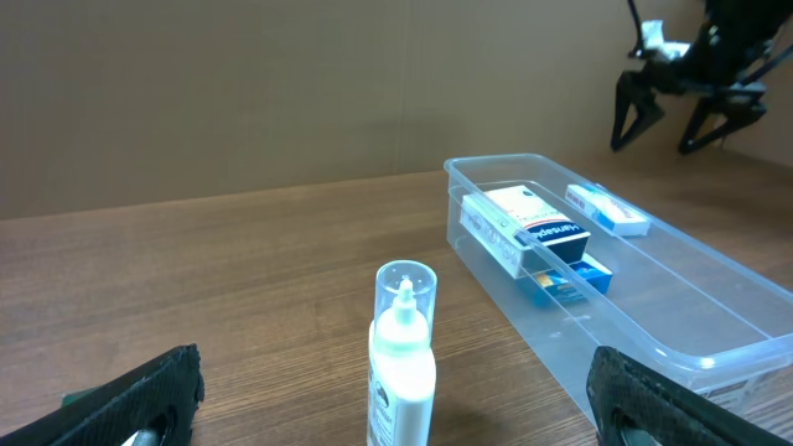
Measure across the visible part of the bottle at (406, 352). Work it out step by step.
Real size ≈ 3.0 cm
Endpoints: (369, 352), (431, 353)
Size in the image = √((431 - 369)² + (353 - 352)²) = 62 px
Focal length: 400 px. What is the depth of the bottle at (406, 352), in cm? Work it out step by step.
Depth = focal length × real size / size in the image = 400 × 3.0 / 62 = 19.4 cm
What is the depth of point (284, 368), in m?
0.316
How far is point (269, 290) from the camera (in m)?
0.399
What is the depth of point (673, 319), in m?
0.330
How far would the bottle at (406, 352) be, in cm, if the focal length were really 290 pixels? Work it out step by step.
Depth = focal length × real size / size in the image = 290 × 3.0 / 62 = 14.0 cm
